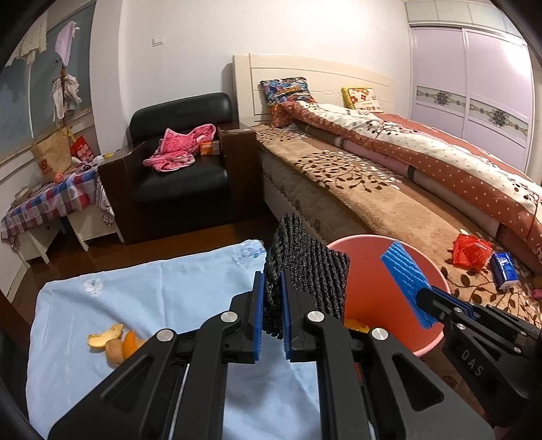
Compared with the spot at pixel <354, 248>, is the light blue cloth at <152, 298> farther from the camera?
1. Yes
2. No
2
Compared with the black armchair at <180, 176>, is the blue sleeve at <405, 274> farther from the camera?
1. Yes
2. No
2
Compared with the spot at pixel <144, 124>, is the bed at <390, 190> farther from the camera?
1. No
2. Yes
1
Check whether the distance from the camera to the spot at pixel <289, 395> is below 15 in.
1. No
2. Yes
2
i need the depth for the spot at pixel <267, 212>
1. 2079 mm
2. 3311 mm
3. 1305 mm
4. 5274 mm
3
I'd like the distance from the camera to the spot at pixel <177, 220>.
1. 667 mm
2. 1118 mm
2
